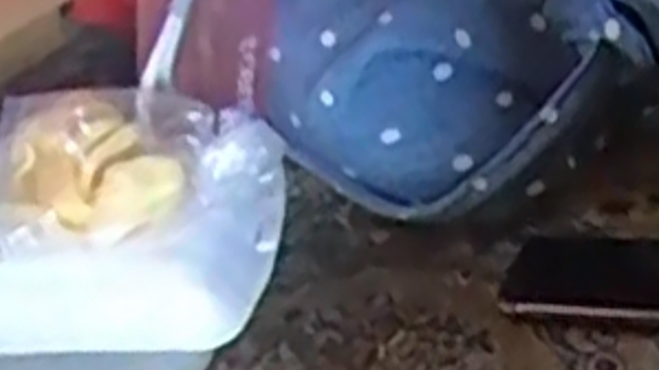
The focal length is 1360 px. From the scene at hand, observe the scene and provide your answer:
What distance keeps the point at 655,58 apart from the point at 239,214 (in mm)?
234

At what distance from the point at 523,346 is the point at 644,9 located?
0.193m

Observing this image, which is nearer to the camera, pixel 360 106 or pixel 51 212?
pixel 51 212

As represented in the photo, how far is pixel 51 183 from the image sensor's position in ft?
2.081

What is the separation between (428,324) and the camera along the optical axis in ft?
2.242

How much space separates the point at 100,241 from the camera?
63.0cm

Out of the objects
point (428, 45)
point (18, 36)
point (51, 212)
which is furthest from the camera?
point (18, 36)

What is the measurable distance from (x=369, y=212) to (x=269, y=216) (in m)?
0.112

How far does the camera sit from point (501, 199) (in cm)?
72.9

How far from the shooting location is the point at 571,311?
0.648 meters

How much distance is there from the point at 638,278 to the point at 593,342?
11.6 cm

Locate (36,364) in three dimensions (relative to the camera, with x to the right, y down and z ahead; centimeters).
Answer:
(-13.3, 8.2, 64.1)

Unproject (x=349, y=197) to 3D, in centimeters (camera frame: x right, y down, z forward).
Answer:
(1.2, 0.7, 79.9)

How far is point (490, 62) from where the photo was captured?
28.81 inches

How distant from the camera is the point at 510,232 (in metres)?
0.739

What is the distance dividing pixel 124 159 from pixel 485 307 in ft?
0.637

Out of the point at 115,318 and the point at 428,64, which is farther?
the point at 428,64

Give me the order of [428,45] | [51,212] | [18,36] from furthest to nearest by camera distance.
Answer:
[18,36], [428,45], [51,212]

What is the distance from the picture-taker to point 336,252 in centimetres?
77.3

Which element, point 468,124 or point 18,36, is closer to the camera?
point 468,124

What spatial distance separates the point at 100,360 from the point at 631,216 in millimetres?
288

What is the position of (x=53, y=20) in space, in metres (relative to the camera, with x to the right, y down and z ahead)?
(-0.182, -0.109, 0.919)

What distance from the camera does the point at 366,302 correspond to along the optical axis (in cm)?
70.8
